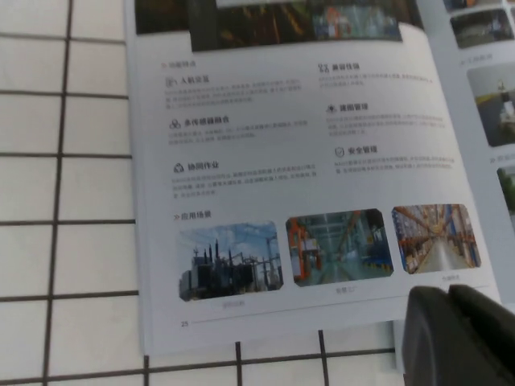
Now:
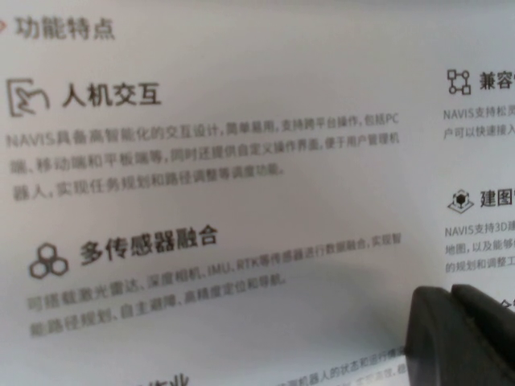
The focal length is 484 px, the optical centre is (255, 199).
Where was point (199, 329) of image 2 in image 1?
[223, 155]
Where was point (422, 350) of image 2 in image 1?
on the gripper
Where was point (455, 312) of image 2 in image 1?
on the gripper
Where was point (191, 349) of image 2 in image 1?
[220, 161]
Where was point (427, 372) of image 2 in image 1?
on the gripper
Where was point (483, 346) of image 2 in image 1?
on the gripper
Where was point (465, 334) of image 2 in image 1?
on the gripper
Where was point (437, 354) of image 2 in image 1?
on the gripper
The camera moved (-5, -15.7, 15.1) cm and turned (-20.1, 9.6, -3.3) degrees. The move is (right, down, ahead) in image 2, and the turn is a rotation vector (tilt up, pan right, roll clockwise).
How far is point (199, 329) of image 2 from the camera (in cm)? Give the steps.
Match in image 1: (223, 155)
Lens distortion: small
Without the rotation = (223, 155) rotated by (20.1, -9.6, 3.3) degrees = (140, -39)
Shift in y = -39 − 329 = -368 px
Pixels from centre = -39 − 199 = -238 px
Depth = (focal length × move down − pixels from centre × move ahead) / shift = (484 × (-15.7) − (-238) × 15.1) / (-368) = (-7598.8 − (-3593.8)) / (-368) = -4005 / (-368) = 10.9 cm
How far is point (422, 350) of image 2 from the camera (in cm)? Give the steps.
Match in image 1: it moves with the camera, so can't triangulate
Depth ≈ 10.2 cm
